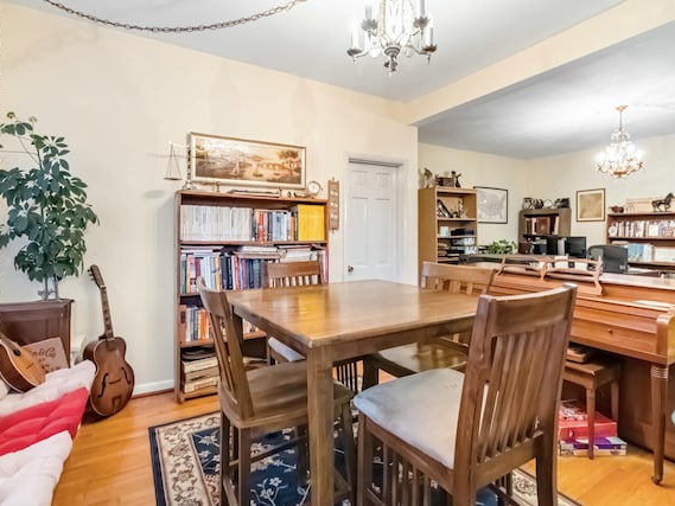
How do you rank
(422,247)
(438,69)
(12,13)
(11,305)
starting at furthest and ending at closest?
1. (422,247)
2. (438,69)
3. (12,13)
4. (11,305)

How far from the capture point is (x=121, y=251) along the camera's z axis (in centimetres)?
262

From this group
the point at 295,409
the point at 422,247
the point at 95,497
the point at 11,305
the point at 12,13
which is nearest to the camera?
the point at 295,409

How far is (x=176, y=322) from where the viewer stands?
2.63 metres

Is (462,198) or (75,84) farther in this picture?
(462,198)

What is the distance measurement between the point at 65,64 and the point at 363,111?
7.75 feet

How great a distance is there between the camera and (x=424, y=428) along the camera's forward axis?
3.71 ft

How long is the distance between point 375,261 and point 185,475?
2565mm

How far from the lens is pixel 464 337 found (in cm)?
203

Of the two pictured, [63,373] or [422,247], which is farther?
[422,247]

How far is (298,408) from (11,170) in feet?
7.27

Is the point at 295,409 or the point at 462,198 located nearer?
the point at 295,409

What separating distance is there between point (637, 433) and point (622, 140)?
131 inches

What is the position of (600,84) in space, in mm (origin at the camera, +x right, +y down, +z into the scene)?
(2316, -1481, 3313)

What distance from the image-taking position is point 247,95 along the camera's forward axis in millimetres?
3049

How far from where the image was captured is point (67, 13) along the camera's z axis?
238 centimetres

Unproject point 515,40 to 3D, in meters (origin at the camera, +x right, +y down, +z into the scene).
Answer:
(1.24, -1.48, 2.63)

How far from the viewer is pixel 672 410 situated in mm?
2000

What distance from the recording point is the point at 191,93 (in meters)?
2.83

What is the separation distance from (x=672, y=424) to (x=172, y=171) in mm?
3424

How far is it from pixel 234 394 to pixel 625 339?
1.91 m

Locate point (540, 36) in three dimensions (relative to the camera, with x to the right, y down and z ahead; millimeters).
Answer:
(1380, -1476, 2560)

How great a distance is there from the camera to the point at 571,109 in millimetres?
3973
